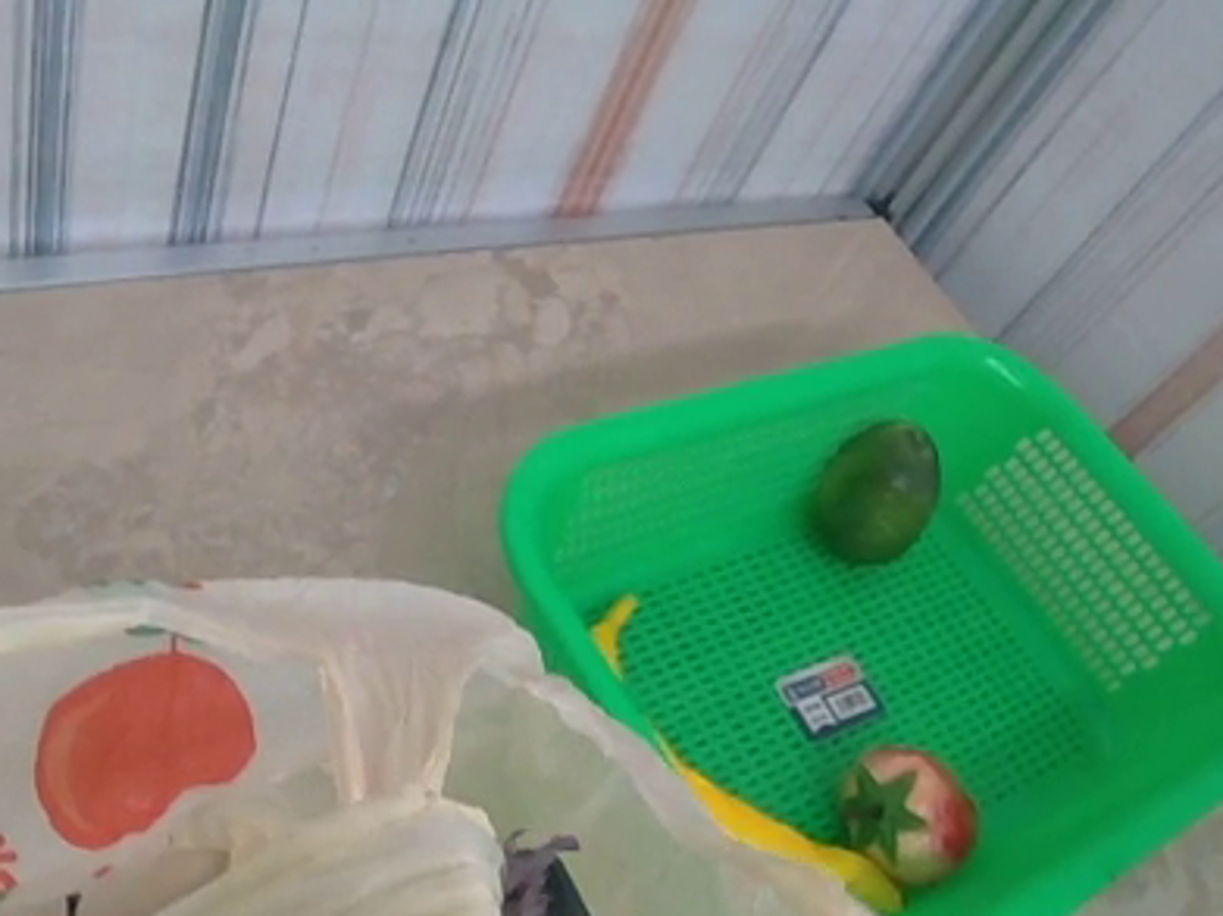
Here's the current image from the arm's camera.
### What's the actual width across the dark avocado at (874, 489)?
Around 0.081 meters across.

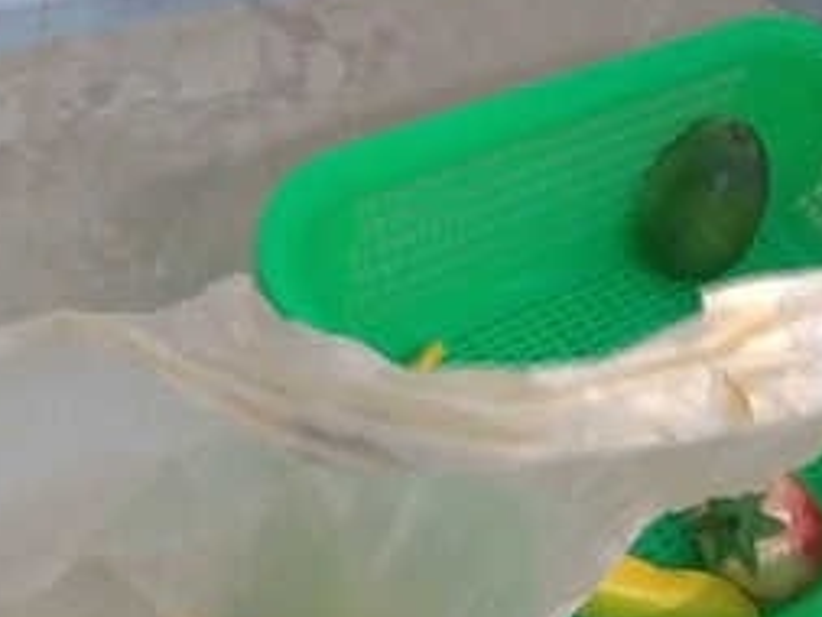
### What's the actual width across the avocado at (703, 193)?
Around 0.061 meters across.

